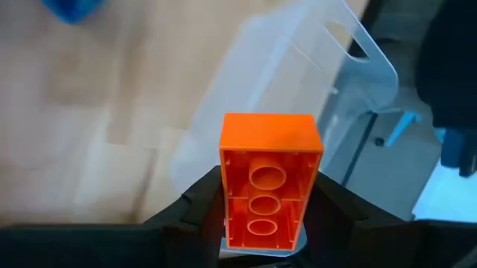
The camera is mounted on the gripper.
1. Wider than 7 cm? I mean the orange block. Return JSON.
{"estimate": false}
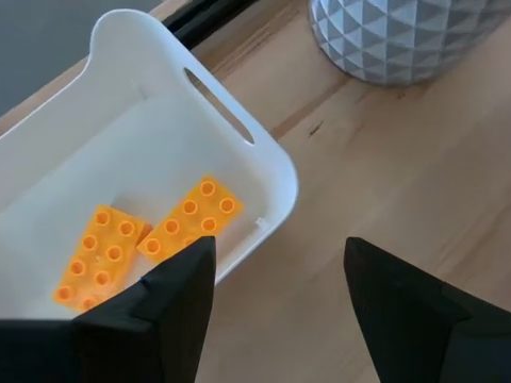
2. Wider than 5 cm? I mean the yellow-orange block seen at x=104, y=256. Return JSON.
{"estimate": false}
